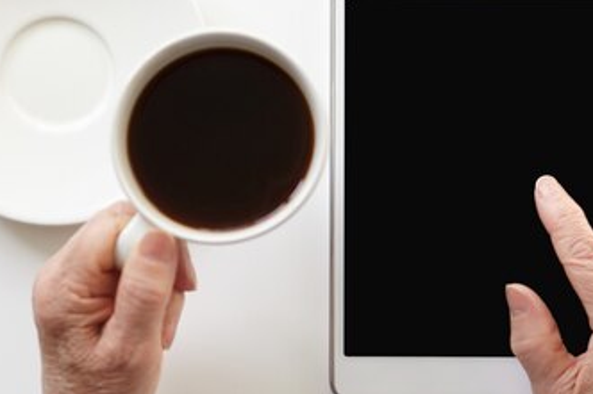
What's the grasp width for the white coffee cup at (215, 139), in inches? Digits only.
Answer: 3.2
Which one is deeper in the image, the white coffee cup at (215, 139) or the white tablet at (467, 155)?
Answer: white tablet
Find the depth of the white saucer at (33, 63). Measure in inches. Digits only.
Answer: 20.0
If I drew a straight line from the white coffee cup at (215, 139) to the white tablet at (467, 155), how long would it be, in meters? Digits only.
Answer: 0.130
